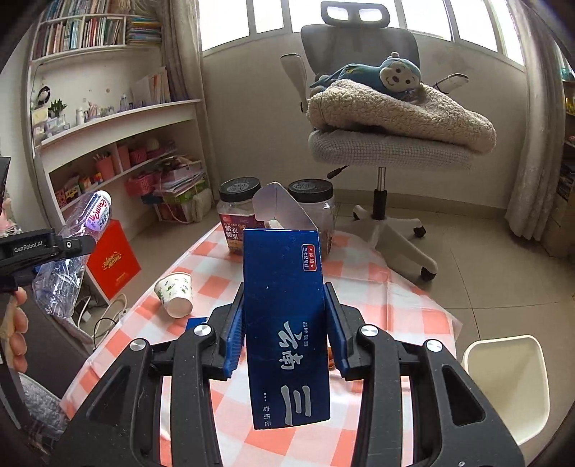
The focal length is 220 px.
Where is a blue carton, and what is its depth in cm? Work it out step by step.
Pixel: (284, 311)
Edge pixels: (243, 307), (323, 301)
Size in pixels = sqrt((323 - 243)^2 + (307 - 301)^2) = 80 px
Real size: about 3.9 cm
Depth = focal length * real size / size in pixels = 220 * 3.9 / 80 = 10.7 cm
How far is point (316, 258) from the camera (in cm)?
11.2
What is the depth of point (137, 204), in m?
1.270
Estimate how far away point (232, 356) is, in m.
0.073
